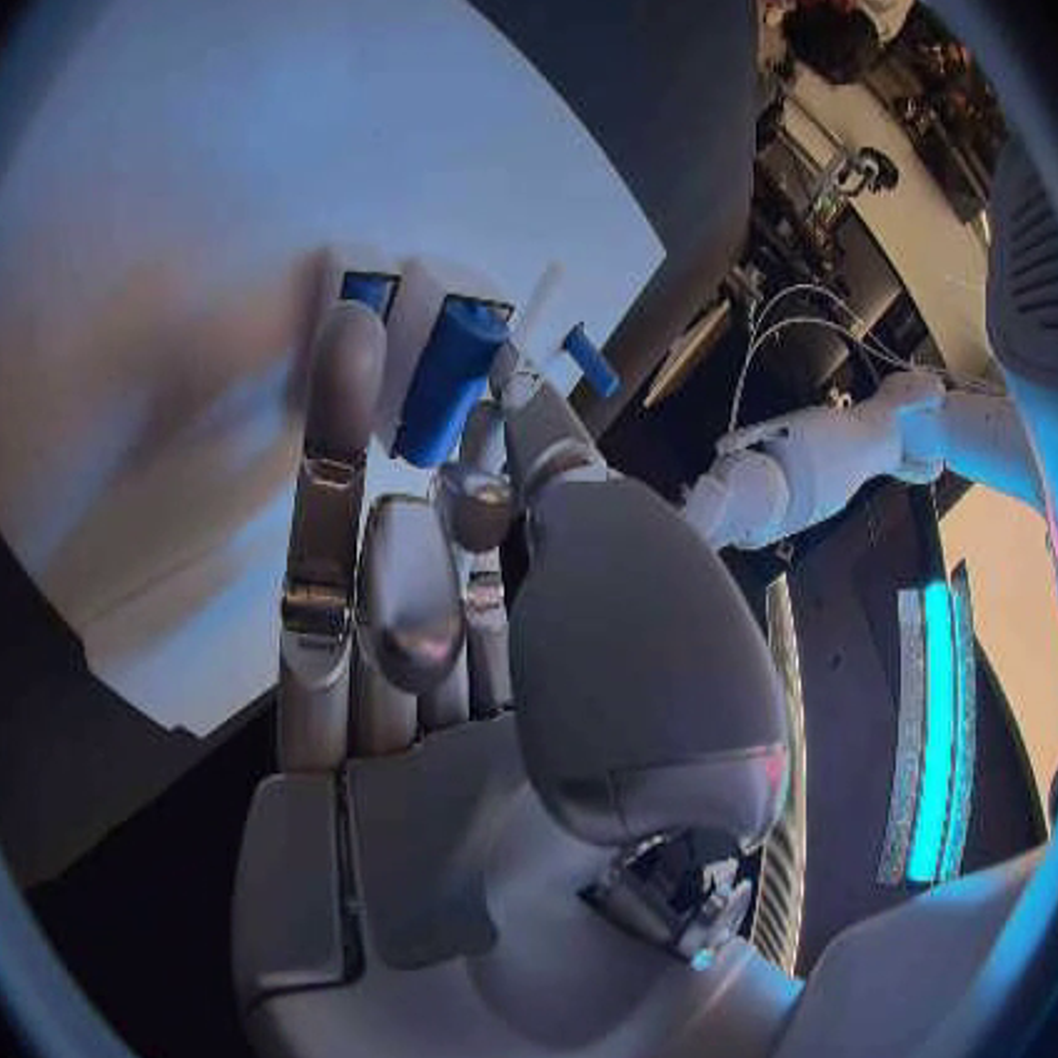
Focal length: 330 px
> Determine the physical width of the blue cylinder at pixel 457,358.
Around 2.5 centimeters.
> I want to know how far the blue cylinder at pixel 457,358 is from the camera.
Around 11.3 centimeters.
